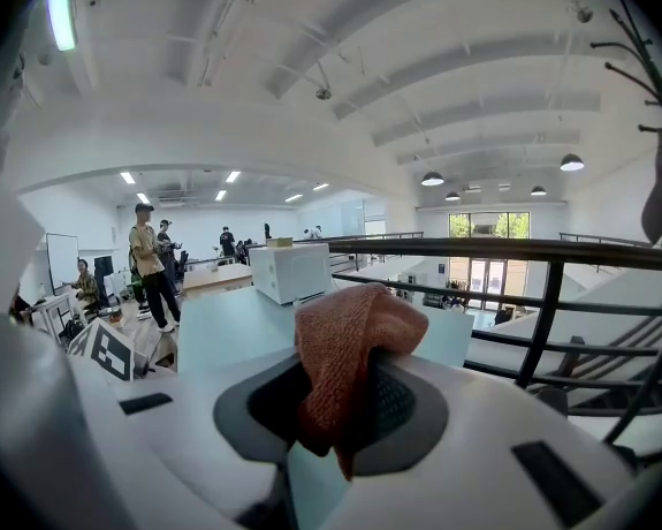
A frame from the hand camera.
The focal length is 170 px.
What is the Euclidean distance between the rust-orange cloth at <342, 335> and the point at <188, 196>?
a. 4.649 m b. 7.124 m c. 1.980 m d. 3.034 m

b

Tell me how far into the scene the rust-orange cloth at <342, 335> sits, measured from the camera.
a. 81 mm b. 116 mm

a

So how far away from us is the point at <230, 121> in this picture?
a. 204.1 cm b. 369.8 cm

a

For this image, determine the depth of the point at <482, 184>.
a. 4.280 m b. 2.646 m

a

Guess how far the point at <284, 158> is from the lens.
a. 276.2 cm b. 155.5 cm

a

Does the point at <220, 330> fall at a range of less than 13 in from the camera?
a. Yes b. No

b

